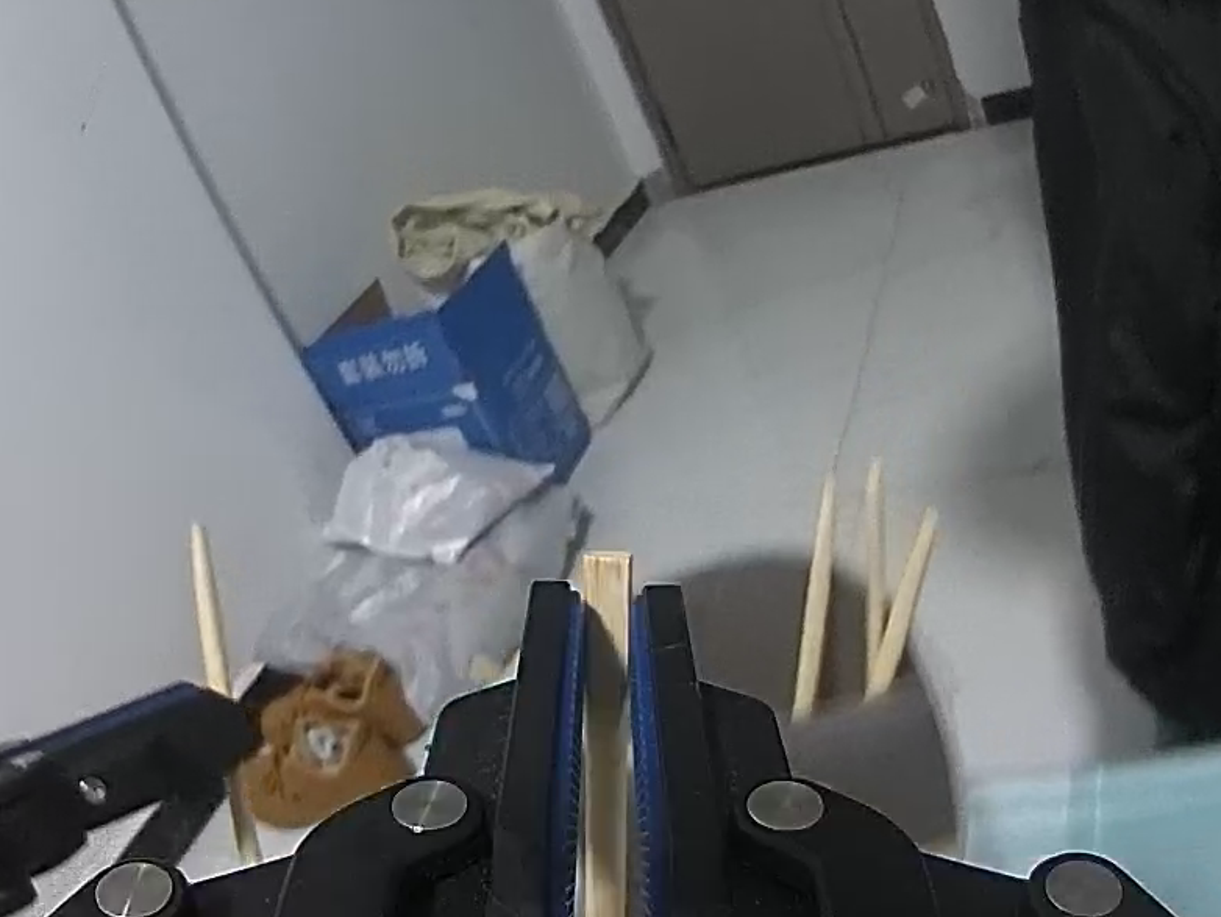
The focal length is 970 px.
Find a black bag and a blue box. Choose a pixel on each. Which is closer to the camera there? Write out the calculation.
Black bag: pixel (1184, 2), depth ≈ 29.3 cm
Blue box: pixel (472, 369), depth ≈ 138.8 cm
Comparison: 29.3 < 138.8
Closer to the camera: black bag
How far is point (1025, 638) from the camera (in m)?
0.91
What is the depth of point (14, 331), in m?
1.04
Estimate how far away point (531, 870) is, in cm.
7.0
